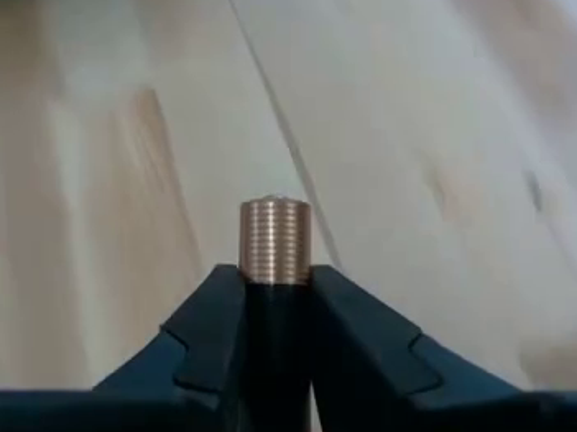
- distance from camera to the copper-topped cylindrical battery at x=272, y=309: 9.5 cm
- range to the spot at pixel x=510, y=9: 23.8 cm
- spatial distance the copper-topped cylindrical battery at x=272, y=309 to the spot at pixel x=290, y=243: 1.2 cm
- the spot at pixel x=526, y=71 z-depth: 22.2 cm
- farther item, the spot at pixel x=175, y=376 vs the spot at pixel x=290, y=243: the spot at pixel x=290, y=243
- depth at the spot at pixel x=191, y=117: 21.2 cm
